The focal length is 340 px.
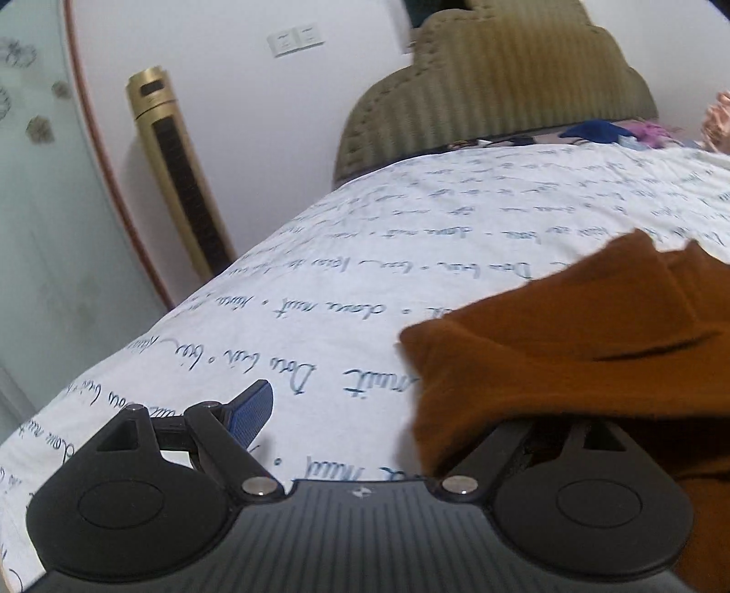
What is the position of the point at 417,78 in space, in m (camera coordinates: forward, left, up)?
(0.975, -0.195, 0.769)

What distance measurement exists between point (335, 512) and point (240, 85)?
1.170m

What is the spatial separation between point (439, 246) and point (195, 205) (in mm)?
735

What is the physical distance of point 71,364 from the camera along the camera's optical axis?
0.537 meters

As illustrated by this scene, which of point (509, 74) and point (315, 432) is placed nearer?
point (315, 432)

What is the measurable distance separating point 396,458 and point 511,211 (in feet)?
1.041

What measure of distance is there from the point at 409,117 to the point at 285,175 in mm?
463

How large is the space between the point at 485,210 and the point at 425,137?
0.844 metres

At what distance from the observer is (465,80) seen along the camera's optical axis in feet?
3.313

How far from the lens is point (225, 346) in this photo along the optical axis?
0.257m

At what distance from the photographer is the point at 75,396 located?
217 mm

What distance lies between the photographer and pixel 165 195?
77.0 centimetres

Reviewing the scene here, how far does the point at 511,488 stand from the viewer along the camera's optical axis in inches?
2.17

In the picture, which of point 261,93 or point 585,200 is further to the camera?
point 261,93

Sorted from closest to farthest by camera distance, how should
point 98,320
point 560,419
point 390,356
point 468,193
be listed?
point 560,419 < point 390,356 < point 468,193 < point 98,320

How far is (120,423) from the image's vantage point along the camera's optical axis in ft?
0.249

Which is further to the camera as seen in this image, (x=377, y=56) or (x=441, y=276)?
(x=377, y=56)

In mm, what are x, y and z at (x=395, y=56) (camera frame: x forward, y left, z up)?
(967, -125, 865)

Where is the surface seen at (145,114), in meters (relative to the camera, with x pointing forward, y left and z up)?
(0.654, 0.557, 0.488)

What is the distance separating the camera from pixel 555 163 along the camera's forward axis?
478 mm

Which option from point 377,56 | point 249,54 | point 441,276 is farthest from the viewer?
point 377,56

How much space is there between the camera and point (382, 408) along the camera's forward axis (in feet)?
0.607

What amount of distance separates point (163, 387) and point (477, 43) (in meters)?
1.397
